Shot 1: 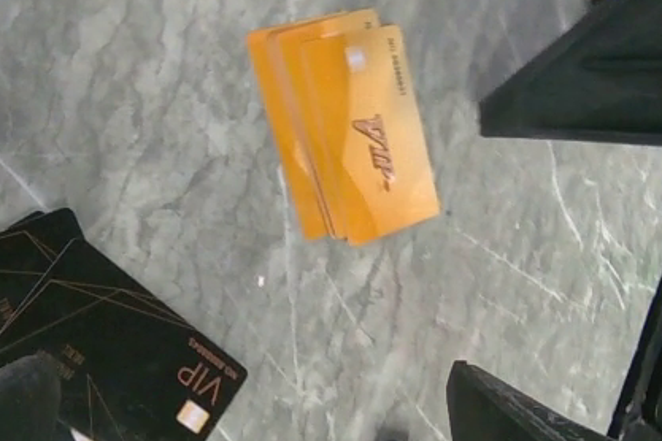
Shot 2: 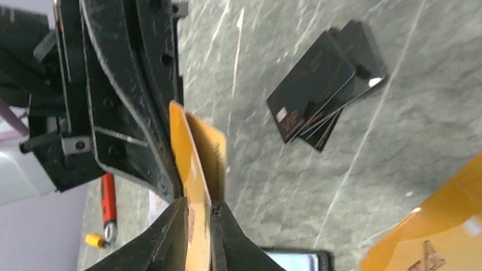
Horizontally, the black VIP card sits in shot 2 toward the right.
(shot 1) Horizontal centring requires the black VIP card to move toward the right.
